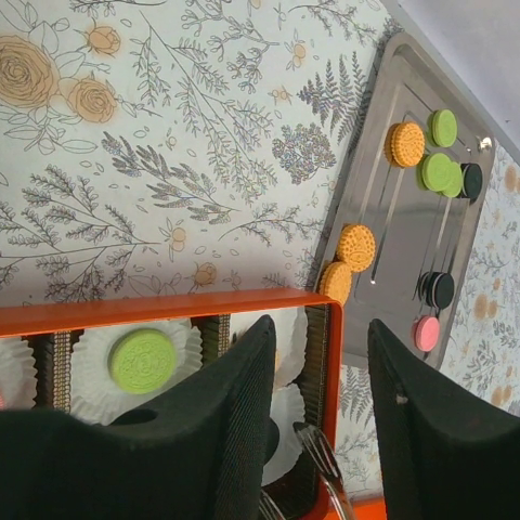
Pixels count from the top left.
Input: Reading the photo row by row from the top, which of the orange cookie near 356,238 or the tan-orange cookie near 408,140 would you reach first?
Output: The tan-orange cookie
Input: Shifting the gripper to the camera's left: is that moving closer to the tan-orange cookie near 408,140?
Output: No
